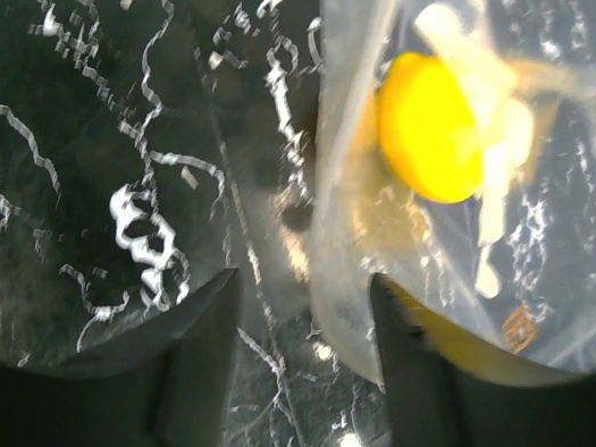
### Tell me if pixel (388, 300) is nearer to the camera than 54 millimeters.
No.

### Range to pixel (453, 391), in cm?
About 7 centimeters from the camera.

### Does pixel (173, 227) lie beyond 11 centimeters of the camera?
Yes.

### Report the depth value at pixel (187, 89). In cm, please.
It's roughly 23 centimeters from the lens.

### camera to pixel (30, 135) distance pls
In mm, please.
Estimated at 195 millimeters.

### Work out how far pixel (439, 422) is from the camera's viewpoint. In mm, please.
70 millimeters from the camera.

